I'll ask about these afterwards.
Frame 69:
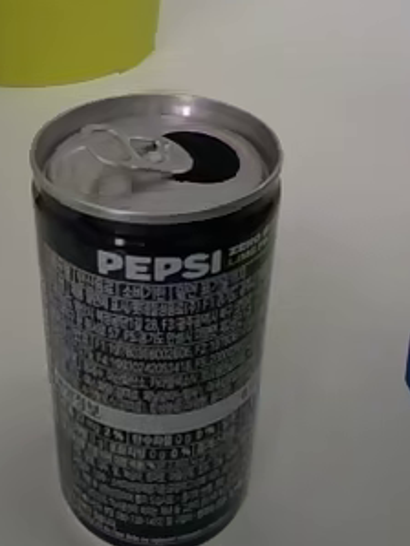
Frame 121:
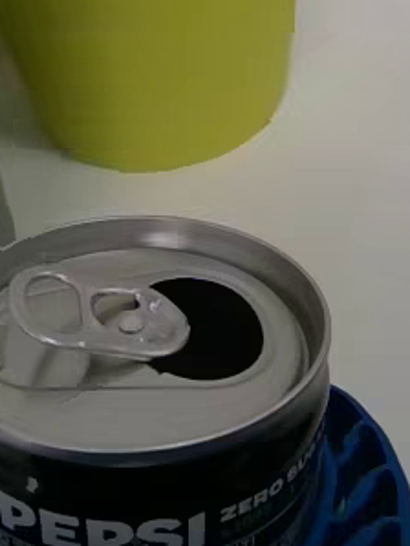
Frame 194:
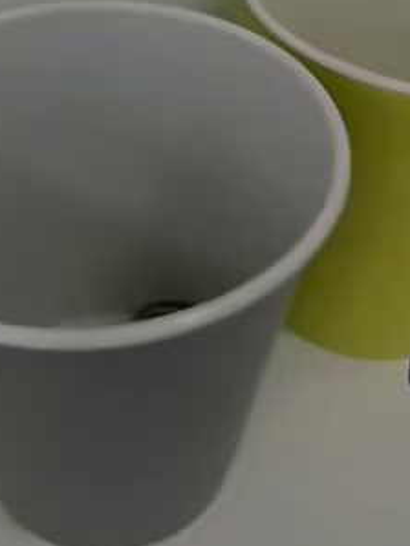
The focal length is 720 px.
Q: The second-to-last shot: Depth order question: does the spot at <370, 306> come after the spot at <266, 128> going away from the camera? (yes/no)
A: no
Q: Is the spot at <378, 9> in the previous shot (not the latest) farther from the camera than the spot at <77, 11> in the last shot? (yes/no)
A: yes
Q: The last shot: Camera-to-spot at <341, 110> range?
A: roughly 0.347 m
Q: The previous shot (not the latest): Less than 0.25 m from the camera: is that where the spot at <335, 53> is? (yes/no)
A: no
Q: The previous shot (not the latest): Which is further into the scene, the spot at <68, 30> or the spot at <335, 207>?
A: the spot at <335, 207>
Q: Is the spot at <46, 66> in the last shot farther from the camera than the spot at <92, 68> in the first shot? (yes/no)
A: no
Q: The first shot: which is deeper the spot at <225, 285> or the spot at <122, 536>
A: the spot at <122, 536>
